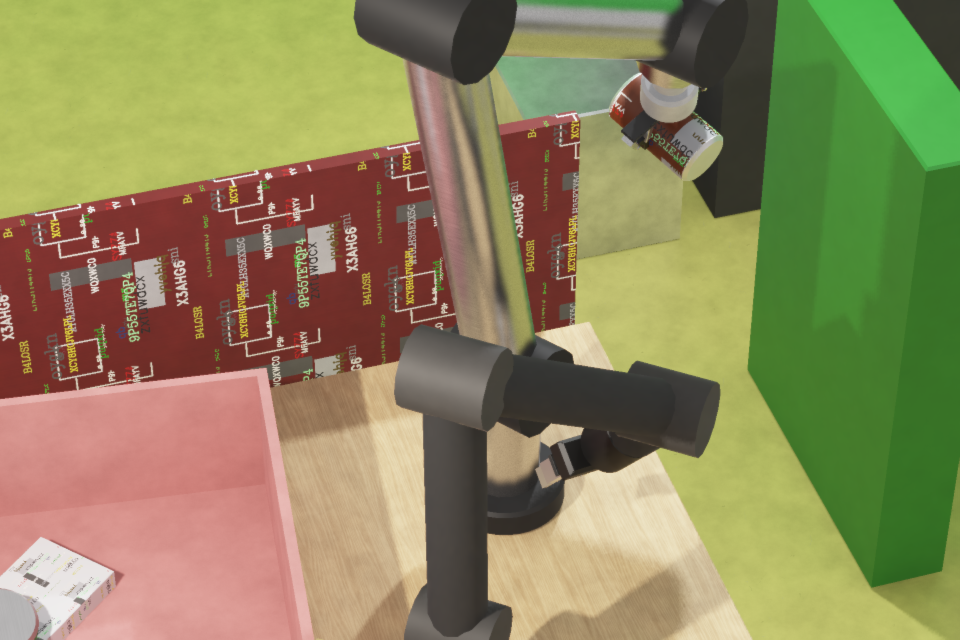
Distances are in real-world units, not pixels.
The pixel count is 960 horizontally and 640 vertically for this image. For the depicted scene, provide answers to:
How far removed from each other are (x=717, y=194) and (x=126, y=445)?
2088 mm

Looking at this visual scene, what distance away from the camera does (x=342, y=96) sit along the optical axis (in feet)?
17.43

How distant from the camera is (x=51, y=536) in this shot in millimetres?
3122

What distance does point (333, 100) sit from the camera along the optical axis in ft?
17.40

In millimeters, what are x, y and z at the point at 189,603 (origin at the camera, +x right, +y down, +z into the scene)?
(-317, 309, 3046)

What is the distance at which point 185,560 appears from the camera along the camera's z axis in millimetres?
3094

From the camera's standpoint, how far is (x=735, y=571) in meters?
4.38

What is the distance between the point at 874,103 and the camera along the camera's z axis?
3.93 m

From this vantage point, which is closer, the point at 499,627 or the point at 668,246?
the point at 499,627

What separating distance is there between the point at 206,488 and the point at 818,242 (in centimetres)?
140.6

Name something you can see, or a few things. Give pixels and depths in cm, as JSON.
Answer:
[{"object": "can", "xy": [672, 139], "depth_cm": 310.3}]

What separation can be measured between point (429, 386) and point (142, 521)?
718 mm

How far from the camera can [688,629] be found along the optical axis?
3.02 m

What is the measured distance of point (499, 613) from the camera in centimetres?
275.8

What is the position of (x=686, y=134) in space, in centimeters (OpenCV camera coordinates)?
(22.9, -20.6, 310.0)

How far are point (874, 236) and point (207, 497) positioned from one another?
127.6cm

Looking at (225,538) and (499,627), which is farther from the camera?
(225,538)

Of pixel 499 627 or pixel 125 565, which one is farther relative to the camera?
pixel 125 565
